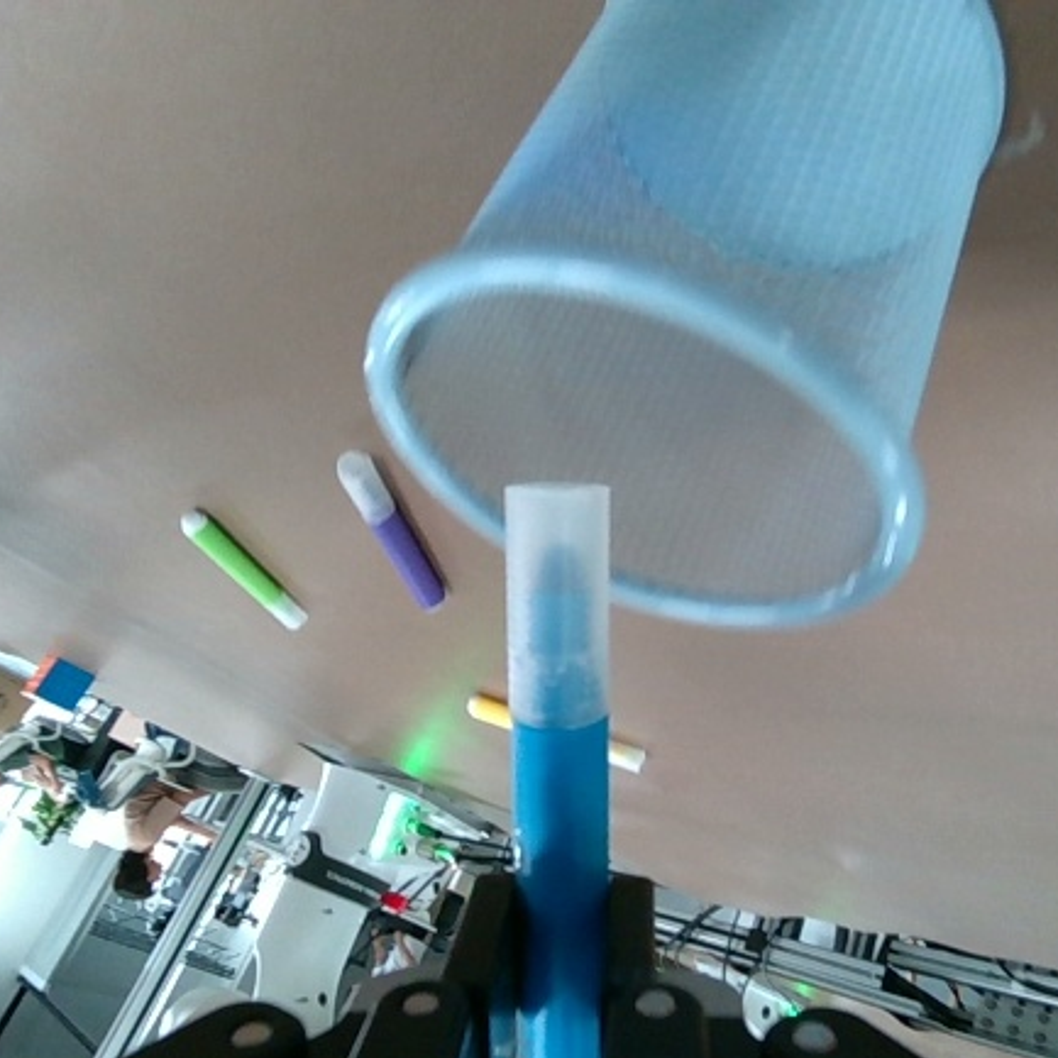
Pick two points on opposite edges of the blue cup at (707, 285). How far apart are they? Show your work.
Real span ≈ 6.8 cm
Opposite edges: (465, 238), (938, 330)
Span in the image = √((938 - 465)² + (330 - 238)²) = 482 px
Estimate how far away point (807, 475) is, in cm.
17.1
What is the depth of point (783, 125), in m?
0.13
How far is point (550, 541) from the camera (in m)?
0.13
